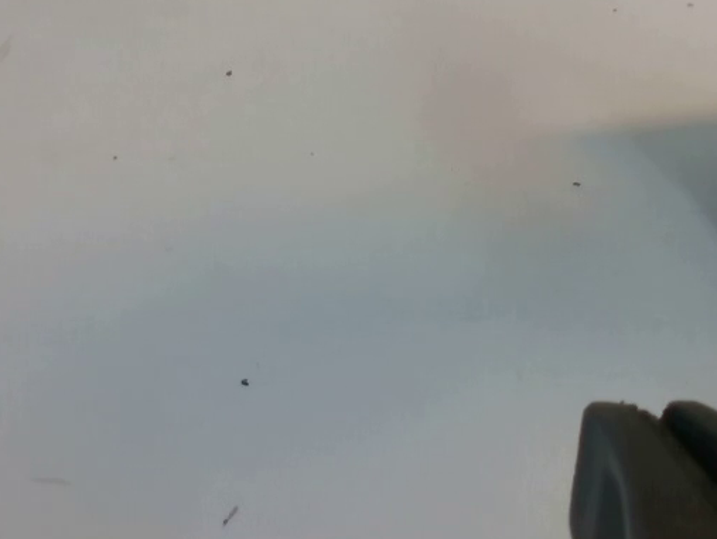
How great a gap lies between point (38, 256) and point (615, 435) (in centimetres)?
32.2

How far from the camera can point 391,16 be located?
0.51 m

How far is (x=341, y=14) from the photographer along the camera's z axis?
20.27 inches

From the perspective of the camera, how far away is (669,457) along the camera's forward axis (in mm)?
93

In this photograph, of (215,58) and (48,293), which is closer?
(48,293)

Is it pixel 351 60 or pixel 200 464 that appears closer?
pixel 200 464

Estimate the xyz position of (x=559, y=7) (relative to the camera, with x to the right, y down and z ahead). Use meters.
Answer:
(0.114, -0.150, 0.502)

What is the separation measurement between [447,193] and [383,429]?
13.3cm

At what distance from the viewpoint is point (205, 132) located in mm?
435

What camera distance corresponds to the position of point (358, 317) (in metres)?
0.34

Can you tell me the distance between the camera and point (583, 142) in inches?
16.04

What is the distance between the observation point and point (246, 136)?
43.0 cm

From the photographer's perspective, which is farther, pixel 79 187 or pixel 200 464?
pixel 79 187

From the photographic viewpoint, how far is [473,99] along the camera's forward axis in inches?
17.31

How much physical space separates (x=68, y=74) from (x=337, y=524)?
1.088ft

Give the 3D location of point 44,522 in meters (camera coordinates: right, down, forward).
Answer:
(-0.103, 0.083, 0.275)

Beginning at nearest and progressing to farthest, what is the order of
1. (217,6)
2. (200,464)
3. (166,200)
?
(200,464) < (166,200) < (217,6)

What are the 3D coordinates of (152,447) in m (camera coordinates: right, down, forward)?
(-0.072, 0.062, 0.295)

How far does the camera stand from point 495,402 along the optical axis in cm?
30.0

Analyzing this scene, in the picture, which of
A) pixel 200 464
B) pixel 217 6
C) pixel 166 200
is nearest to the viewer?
pixel 200 464

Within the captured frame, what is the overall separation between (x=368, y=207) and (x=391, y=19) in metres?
0.17

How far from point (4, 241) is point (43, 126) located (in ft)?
0.30

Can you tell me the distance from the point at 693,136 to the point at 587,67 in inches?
2.96
